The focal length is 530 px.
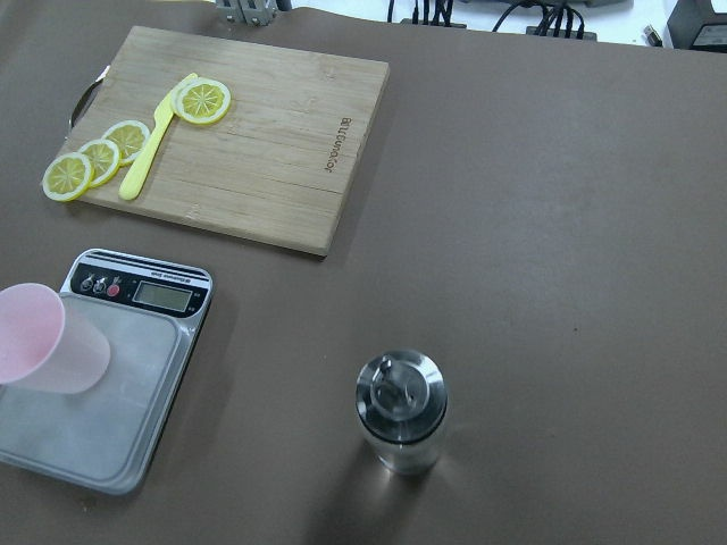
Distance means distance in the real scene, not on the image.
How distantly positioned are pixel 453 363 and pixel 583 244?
168mm

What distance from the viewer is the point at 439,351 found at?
1.529ft

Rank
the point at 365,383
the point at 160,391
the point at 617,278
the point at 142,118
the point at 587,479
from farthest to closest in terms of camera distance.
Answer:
1. the point at 142,118
2. the point at 617,278
3. the point at 160,391
4. the point at 587,479
5. the point at 365,383

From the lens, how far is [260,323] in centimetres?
49.4

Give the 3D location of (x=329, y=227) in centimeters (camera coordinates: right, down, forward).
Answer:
(-3.4, -4.2, 50.8)

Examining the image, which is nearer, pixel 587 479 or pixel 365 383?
pixel 365 383

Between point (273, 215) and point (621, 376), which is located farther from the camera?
point (273, 215)

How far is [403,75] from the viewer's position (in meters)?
0.593

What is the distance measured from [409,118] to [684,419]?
383 millimetres

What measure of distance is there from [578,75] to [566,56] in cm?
3.0

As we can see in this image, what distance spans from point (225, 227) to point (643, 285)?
396mm

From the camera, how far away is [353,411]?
453mm

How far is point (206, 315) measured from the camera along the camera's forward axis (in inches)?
19.75

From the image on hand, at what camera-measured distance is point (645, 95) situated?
0.550 metres

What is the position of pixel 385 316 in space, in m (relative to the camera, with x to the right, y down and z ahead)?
(0.019, 0.042, 0.484)

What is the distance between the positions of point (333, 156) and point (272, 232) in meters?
0.103

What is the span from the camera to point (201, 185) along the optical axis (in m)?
0.543

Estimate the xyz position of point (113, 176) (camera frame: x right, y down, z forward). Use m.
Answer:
(-0.267, -0.100, 0.556)

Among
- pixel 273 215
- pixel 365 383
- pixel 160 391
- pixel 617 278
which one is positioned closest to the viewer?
pixel 365 383

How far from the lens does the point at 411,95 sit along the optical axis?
1.907ft

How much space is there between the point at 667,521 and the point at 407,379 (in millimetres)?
267

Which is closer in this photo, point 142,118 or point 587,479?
point 587,479

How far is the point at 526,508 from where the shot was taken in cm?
41.0
